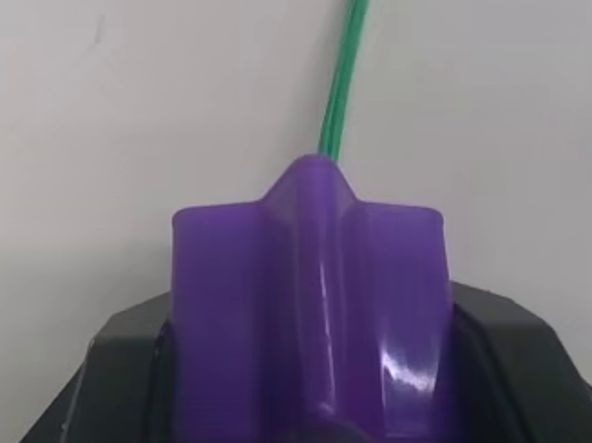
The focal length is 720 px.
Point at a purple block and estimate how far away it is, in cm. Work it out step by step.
Location: (314, 299)
Edges: (172, 321), (449, 313)
Size in pixels = sqrt((449 - 172)^2 + (321 - 313)^2) = 277 px
Physical size: about 3.0 cm
Depth = focal length * physical size / size in pixels = 720 * 3.0 / 277 = 7.8 cm
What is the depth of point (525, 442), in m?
0.063
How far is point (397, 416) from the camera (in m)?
0.071
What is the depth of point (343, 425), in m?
0.067
